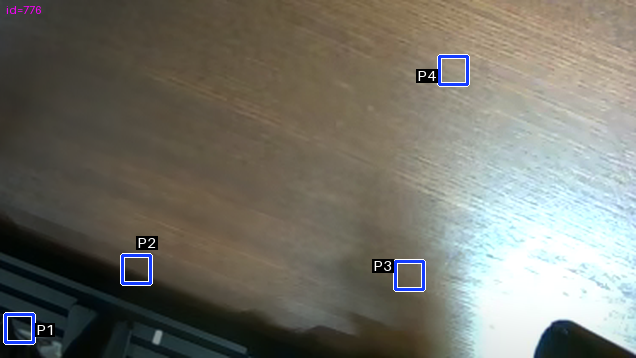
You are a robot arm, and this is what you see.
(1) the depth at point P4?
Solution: 12.4 inches
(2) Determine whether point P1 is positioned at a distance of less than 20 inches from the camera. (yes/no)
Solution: yes
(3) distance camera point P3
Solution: 14.6 inches
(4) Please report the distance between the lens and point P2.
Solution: 15.3 inches
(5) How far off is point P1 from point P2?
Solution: 4.0 inches
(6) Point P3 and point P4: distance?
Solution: 5.4 inches
